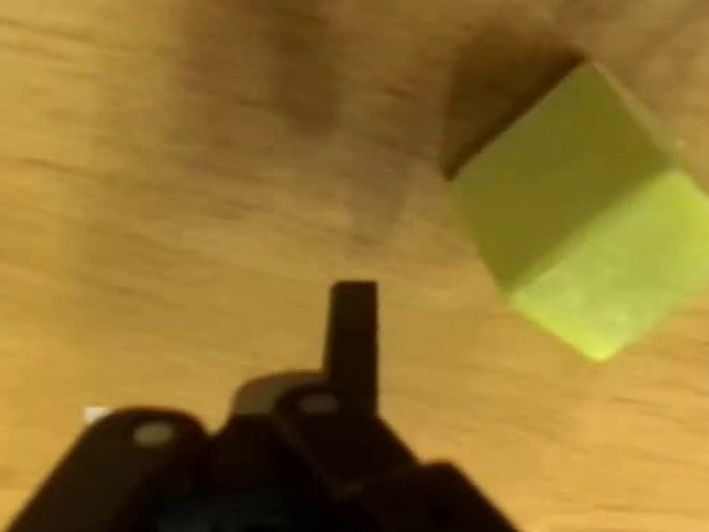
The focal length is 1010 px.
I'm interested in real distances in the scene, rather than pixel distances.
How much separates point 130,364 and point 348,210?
54 millimetres

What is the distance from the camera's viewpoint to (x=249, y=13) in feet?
0.52

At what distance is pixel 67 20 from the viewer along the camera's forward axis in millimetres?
153

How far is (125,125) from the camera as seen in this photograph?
166mm

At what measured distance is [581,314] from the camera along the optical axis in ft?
0.54

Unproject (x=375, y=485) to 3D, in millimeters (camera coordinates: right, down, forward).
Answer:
(2, 21, 99)

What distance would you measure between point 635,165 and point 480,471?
115 millimetres

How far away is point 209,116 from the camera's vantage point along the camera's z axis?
0.552 feet

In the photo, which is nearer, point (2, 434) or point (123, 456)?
point (123, 456)

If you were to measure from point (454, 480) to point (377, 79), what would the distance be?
87 millimetres

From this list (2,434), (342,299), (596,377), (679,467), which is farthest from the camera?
(679,467)

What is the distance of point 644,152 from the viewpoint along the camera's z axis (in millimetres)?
151

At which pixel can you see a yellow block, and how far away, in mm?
[606, 227], 153 mm

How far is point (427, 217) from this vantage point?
0.625 ft

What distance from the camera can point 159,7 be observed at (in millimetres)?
154

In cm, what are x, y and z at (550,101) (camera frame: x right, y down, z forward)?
(3.3, -2.8, 16.8)

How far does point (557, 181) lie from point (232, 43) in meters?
0.06
